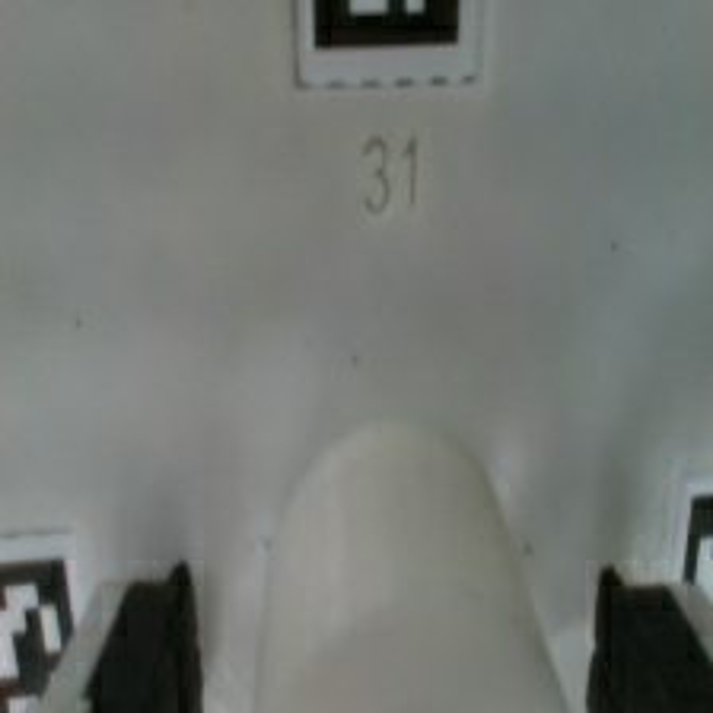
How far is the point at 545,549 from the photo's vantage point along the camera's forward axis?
0.291 feet

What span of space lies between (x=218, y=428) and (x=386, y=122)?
37 millimetres

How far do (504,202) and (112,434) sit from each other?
2.56 inches

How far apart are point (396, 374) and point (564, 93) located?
0.113 feet

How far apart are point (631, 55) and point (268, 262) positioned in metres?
0.06

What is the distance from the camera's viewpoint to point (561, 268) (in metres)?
0.08

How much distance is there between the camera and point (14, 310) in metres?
0.08

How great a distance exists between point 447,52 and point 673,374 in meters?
0.05

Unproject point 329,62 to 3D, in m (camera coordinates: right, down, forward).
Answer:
(-0.005, -0.023, 0.072)

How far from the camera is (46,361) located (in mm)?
78

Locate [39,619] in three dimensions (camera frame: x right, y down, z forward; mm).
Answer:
(-55, 26, 86)

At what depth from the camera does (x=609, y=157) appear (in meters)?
0.08

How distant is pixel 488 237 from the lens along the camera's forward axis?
3.10 inches

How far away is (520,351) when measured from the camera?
83mm

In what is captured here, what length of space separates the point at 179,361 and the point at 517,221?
54mm

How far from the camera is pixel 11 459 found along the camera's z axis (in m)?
0.08

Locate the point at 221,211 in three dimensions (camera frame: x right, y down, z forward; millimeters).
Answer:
(-21, -12, 75)

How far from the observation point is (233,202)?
75 millimetres
